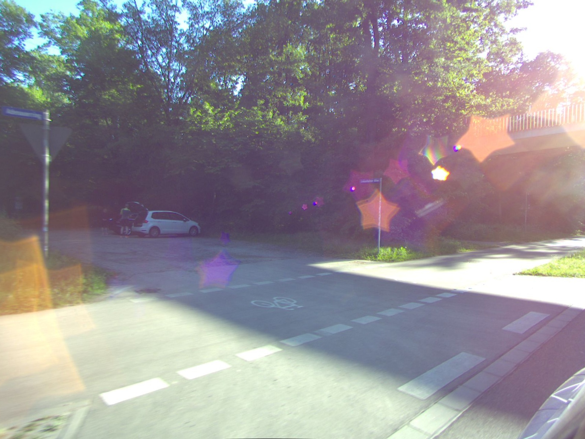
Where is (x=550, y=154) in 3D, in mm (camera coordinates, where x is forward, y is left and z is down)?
(34299, -23336, -5643)

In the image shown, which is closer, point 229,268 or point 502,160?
point 229,268

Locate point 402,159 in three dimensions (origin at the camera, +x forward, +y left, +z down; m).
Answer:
(17.71, -5.23, -2.76)

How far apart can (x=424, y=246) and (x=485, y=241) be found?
27.9 ft

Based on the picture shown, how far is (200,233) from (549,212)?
114ft

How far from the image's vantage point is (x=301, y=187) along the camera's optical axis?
66.0 feet

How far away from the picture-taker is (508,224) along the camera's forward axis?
29077 millimetres

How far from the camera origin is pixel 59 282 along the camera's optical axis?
6.82 metres

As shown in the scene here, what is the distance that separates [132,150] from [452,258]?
21583mm

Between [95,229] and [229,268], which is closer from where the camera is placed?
[229,268]

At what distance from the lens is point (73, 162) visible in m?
32.5

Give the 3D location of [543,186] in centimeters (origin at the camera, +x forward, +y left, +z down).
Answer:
(3335, -2205, -284)

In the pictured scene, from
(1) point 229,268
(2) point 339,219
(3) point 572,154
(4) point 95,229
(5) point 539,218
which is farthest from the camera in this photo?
(5) point 539,218

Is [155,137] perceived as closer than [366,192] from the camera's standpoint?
No

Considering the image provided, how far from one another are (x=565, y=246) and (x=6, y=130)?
45.4m

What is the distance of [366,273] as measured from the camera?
981cm

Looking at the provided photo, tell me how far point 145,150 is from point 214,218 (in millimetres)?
7662

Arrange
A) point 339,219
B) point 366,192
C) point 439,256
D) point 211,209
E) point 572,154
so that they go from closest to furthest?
1. point 439,256
2. point 366,192
3. point 339,219
4. point 211,209
5. point 572,154

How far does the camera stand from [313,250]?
14877mm

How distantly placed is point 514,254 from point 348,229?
7898 millimetres

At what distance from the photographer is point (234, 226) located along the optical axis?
2270 cm

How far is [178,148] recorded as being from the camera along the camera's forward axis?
2255 cm

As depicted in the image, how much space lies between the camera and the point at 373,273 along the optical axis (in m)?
9.79
